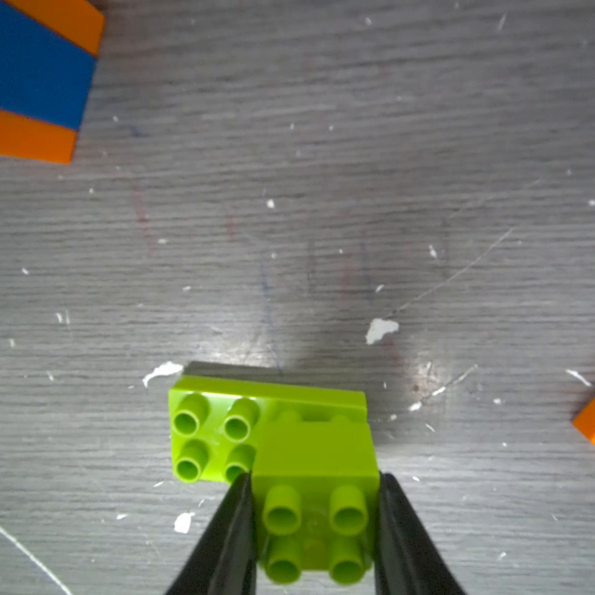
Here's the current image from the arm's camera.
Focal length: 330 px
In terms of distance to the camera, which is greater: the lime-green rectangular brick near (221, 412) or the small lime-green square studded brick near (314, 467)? The lime-green rectangular brick
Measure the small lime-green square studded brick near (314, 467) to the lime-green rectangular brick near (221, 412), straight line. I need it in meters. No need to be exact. 0.04 meters
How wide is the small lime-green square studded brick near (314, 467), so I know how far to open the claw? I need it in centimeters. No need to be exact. 3 centimeters
